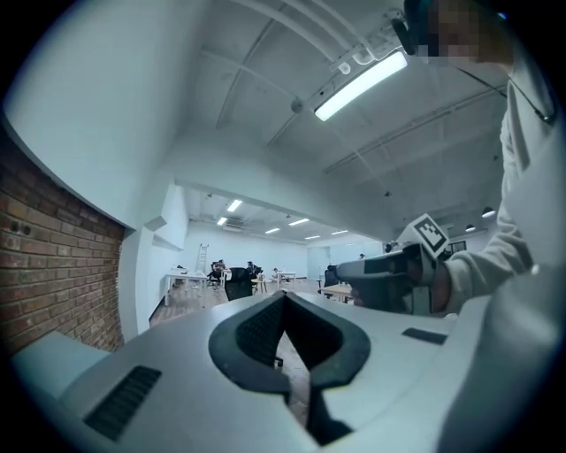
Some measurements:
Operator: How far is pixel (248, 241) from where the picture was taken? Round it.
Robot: 21 feet
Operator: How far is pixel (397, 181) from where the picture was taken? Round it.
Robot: 10 feet
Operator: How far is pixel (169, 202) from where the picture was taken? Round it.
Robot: 4 feet
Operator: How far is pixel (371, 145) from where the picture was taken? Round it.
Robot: 7 feet
